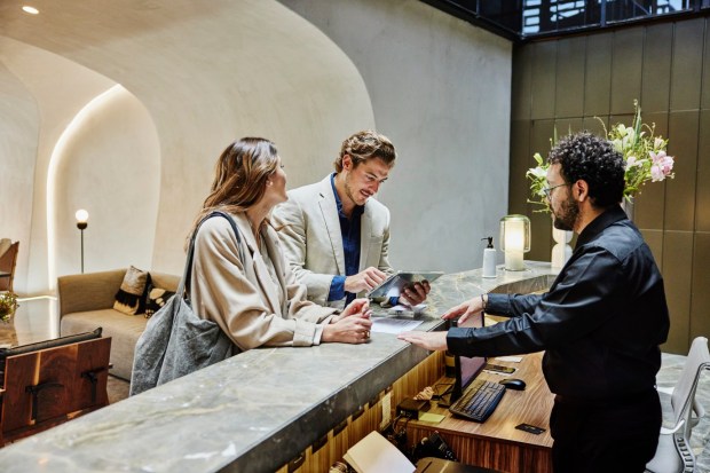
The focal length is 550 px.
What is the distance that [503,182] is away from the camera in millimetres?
6492

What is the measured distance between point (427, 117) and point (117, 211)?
5537 millimetres

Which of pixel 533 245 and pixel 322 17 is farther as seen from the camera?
pixel 533 245

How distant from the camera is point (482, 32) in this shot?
5875mm

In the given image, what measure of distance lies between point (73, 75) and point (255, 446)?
8.49 meters

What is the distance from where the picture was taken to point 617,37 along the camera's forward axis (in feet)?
19.5

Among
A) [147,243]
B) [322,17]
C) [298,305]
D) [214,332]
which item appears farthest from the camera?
[147,243]

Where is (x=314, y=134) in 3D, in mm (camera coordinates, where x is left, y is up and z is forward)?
(368, 923, 4992)

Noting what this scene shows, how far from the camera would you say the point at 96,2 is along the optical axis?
402 cm

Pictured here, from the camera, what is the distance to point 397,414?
6.18 ft

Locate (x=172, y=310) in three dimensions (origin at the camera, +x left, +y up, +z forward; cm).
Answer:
(55, -22, 166)

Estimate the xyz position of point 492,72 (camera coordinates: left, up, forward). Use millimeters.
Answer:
(-1539, 1827, 6148)

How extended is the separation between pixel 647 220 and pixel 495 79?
225 centimetres

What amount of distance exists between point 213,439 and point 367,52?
388cm

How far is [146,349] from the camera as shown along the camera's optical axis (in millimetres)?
1668

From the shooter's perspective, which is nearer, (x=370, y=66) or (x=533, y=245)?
(x=370, y=66)

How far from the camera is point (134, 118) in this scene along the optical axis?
27.0ft

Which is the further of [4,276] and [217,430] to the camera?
[4,276]

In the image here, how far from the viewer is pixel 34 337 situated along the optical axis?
7328 mm

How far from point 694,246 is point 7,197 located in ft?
34.4

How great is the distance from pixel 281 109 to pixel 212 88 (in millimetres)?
851

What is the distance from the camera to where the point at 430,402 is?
2035 mm

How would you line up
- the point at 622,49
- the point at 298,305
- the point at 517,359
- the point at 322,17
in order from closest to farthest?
the point at 298,305 → the point at 517,359 → the point at 322,17 → the point at 622,49
